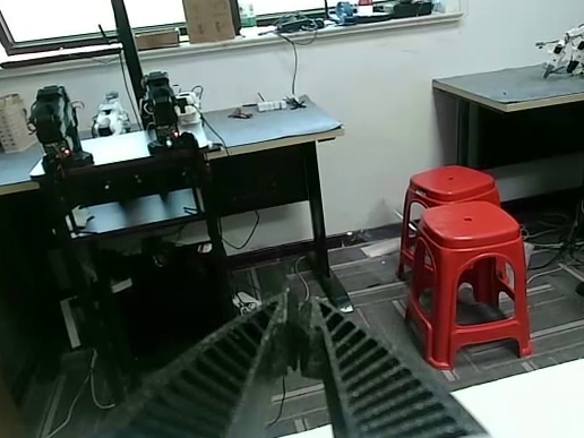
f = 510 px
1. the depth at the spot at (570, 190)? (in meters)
The range from the camera to the spot at (570, 190) is 2.45 meters.
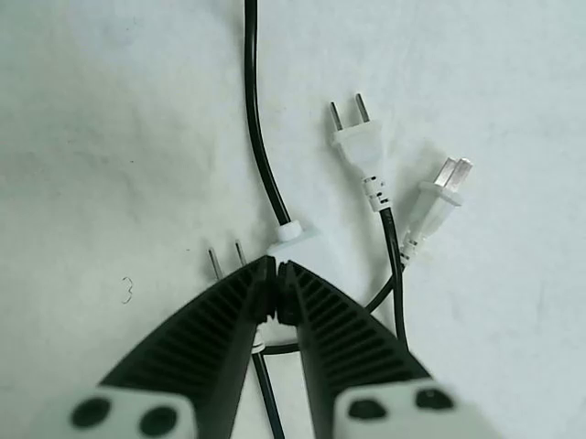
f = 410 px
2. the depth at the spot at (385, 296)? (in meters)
The range from the camera to the spot at (385, 296) is 0.20 meters.
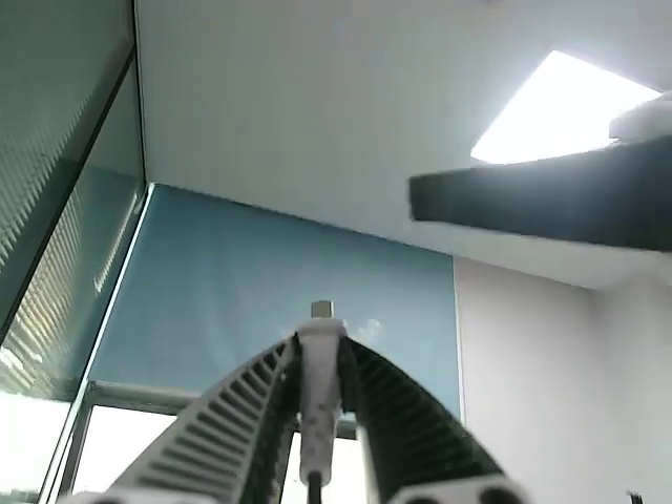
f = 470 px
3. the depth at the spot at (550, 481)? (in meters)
The range from the camera to the spot at (550, 481) is 2.53 meters.
